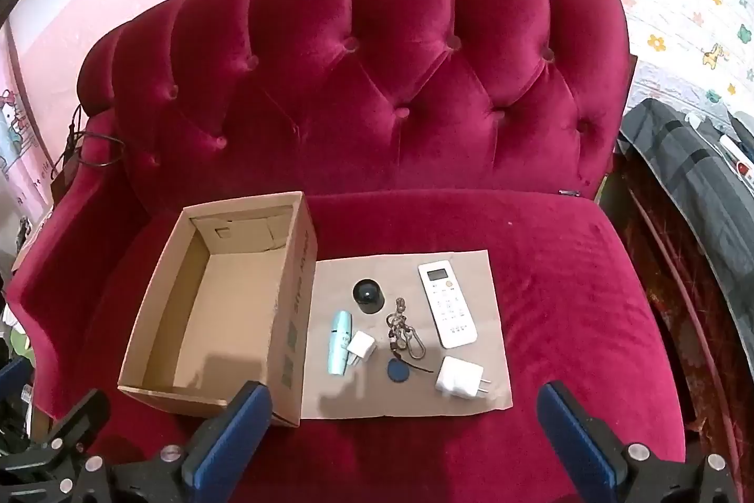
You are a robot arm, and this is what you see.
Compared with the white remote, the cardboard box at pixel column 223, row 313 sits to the left in the photo.
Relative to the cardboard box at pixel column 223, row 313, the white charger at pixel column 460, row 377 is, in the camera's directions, 341 mm right, 67 mm down and 66 mm back.
